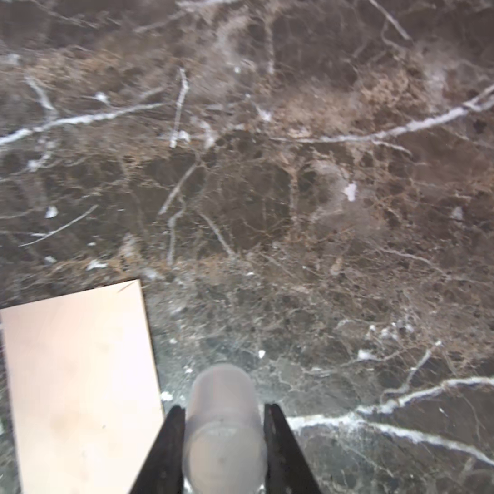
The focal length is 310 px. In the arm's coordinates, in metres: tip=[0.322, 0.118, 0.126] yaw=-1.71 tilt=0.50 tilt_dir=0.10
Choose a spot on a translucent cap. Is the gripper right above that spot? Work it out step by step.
Translucent cap: pixel (223, 425)
Spot straight below the gripper: (218, 397)
Error right in the picture ≈ 0.003 m
Error up in the picture ≈ -0.001 m
Picture right, in the arm's axes = (cos(yaw), sin(yaw)) = (cos(-1.71), sin(-1.71)) = (-0.139, -0.990)
Picture up, in the arm's axes = (-sin(yaw), cos(yaw)) = (0.990, -0.139)
Move = error right * picture right + error up * picture up = 0.003 * (-0.139, -0.990) + (-0.001) * (0.990, -0.139) = (-0.001, -0.003) m
New position = tip + move = (0.322, 0.118) + (-0.001, -0.003) = (0.321, 0.115) m
Length of the move = sqrt((-0.001)^2 + (-0.003)^2) = 0.003 m
Lined up (within 0.02 m)? 0.003 < 0.02, so yes
